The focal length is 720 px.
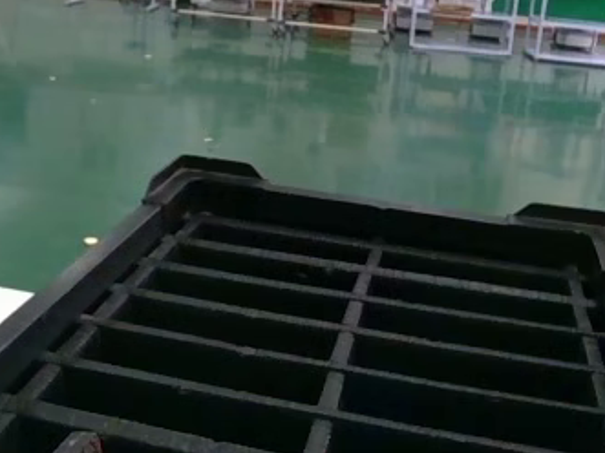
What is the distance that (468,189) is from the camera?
122.41 inches

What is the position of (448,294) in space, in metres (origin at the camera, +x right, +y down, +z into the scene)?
(0.096, 0.044, 0.479)

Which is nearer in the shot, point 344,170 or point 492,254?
point 492,254

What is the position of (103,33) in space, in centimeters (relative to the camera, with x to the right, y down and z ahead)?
(-154.6, -149.4, 544.5)

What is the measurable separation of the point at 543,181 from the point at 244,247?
2.979 metres

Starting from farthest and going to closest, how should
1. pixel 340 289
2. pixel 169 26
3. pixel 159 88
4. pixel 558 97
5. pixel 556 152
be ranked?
pixel 169 26
pixel 558 97
pixel 159 88
pixel 556 152
pixel 340 289

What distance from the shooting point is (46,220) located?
252.3cm

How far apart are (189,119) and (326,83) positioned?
122.2 cm

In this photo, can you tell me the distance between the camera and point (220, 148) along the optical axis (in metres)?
3.332

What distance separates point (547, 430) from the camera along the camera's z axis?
1.205 ft

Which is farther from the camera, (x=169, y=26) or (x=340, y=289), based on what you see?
(x=169, y=26)

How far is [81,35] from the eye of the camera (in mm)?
5308

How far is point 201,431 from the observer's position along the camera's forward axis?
377 mm

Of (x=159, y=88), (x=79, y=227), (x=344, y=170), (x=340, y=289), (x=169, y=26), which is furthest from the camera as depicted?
(x=169, y=26)

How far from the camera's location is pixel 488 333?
43.8cm

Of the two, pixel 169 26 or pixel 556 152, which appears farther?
pixel 169 26

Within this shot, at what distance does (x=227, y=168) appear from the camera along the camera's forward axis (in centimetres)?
57.3

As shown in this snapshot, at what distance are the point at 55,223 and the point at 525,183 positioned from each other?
1.996m

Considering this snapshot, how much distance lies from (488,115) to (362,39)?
7.082 feet

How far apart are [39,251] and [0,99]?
1774 mm

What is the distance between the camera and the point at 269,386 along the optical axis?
1.336 ft

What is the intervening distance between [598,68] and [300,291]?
5777 mm

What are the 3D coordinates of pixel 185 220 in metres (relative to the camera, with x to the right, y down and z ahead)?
(-0.088, -0.006, 0.547)
